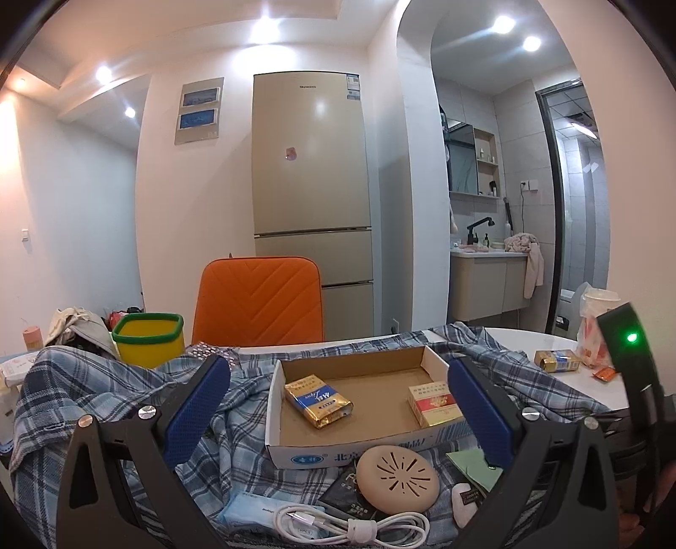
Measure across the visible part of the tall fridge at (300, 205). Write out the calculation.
Actual span ≈ 52.0 cm
Edges: (253, 208), (369, 203)
Apparent span = √((369 − 253)² + (208 − 203)²) = 116 px
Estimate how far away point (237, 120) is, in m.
1.39
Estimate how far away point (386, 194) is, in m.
1.58
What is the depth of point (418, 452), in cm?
22.4
